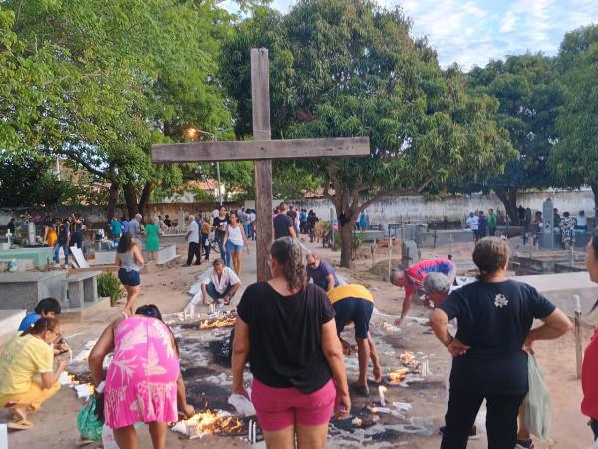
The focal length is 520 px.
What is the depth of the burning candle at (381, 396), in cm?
505.5
